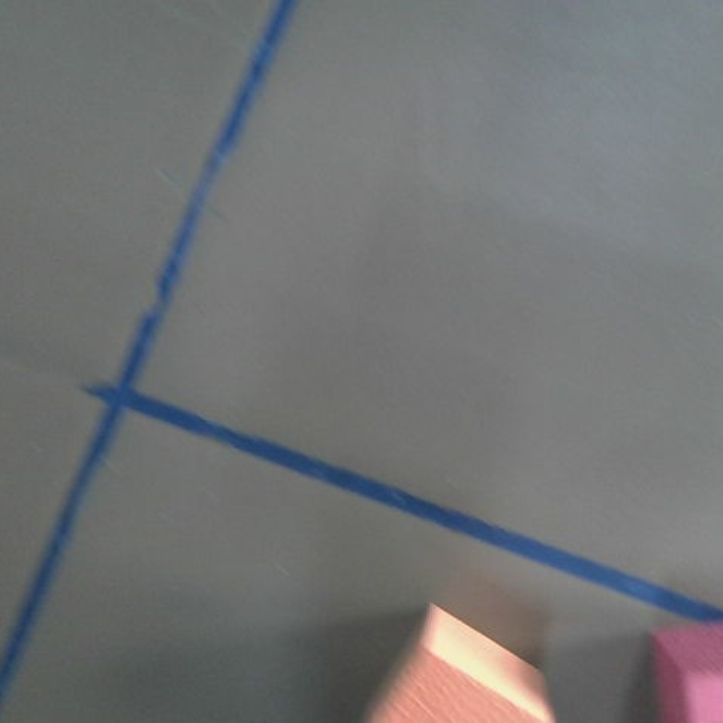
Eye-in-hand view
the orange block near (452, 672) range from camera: 27.8 centimetres
